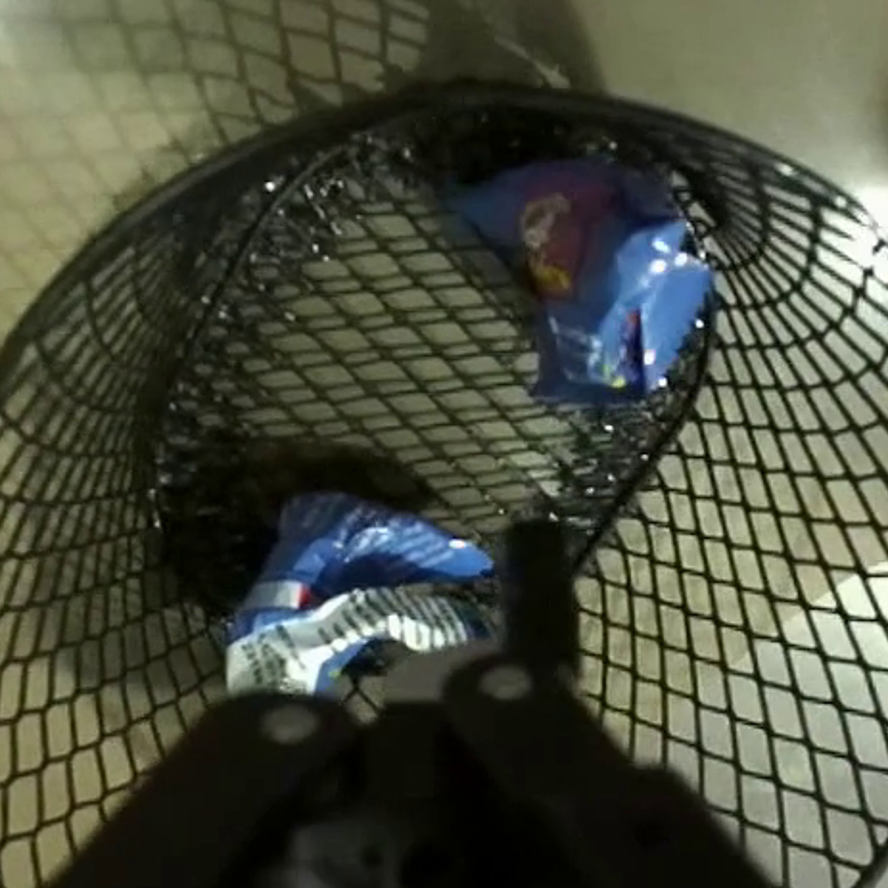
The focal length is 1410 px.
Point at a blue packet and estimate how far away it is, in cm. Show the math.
Position in the image: (580, 225)
Opposite edges: (548, 161), (648, 392)
Apparent size = sqrt((648 - 548)^2 + (392 - 161)^2) = 252 px
Real size ≈ 5.2 cm
Distance from the camera = focal length * real size / apparent size = 1410 * 5.2 / 252 = 29.1 cm
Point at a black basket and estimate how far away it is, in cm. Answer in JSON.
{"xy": [273, 350], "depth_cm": 30.7}
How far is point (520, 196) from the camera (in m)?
0.29
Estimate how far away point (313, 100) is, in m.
0.28
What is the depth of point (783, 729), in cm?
37.4
